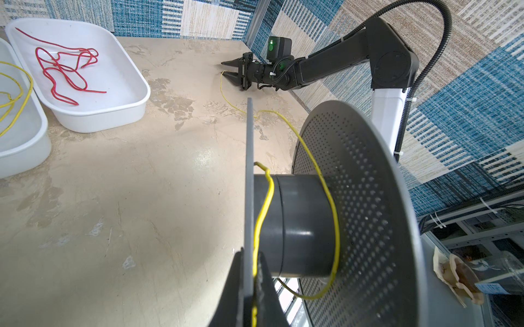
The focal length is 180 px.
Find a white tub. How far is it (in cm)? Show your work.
Position in the image: (112, 109)
Edges: (43, 18), (117, 126)
Apparent size = sqrt((117 - 43)**2 + (126 - 18)**2) = 131 px
True size ~ 24.7 cm
Depth = focal length * true size / apparent size = 180 * 24.7 / 131 = 33.9 cm
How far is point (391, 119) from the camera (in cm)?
36.1
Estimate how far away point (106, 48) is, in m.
0.43
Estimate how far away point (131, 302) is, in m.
0.26
